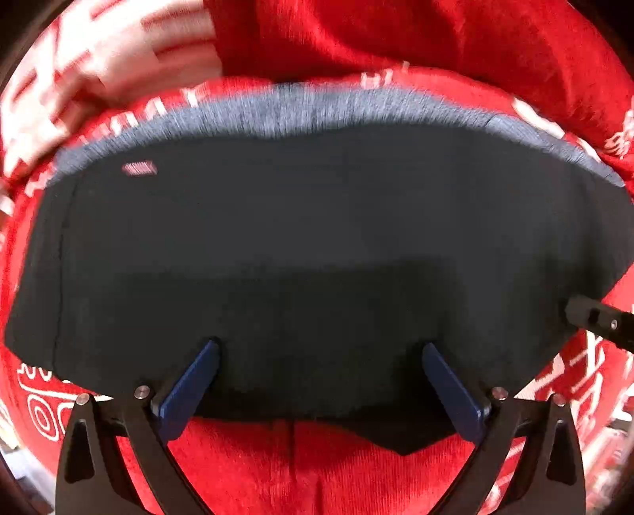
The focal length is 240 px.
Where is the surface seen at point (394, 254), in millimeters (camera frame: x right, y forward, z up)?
(43, 132, 11)

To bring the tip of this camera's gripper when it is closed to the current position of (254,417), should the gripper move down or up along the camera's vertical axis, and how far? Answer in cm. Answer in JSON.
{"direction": "down", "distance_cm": 4.3}

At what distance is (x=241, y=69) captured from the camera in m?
0.149

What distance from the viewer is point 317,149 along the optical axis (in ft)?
0.455

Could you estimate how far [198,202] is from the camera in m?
0.130

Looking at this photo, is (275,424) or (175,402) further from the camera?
(275,424)

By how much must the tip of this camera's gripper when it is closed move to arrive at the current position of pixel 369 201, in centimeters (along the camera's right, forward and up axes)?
(3.1, 0.6, 7.7)

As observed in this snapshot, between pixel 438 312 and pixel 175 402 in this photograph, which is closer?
pixel 175 402

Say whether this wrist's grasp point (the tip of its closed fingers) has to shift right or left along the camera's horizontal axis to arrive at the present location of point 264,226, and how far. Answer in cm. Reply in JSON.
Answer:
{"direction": "left", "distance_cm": 2.9}

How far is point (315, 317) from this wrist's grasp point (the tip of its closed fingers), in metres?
0.013

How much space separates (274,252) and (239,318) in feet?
0.131

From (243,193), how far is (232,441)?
13.8 centimetres

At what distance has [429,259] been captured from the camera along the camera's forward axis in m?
0.131

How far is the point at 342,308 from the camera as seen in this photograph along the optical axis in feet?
0.413

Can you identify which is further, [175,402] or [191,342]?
[191,342]

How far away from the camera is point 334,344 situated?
0.123m

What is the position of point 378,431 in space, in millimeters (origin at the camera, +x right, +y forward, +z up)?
(34, 112, -88)

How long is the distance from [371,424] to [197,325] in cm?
11.2

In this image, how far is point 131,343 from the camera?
0.386ft

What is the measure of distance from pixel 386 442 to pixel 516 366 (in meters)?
0.099

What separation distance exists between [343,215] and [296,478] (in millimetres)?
149

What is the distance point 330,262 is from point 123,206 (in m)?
0.150

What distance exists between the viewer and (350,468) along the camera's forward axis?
3.95 inches

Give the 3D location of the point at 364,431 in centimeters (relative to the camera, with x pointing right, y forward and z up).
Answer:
(2.6, 11.3, -8.7)

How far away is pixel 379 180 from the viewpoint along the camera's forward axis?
0.451 ft
